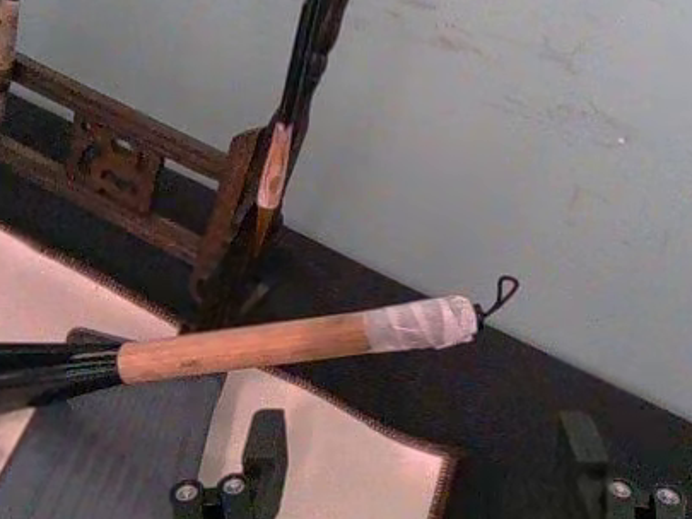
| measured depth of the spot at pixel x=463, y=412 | 388 millimeters. |
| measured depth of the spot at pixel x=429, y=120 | 438 millimeters. |
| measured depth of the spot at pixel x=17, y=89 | 518 millimeters. |
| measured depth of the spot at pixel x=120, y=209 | 336 millimeters. |
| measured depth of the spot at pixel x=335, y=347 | 212 millimeters. |
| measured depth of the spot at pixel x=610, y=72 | 388 millimeters. |
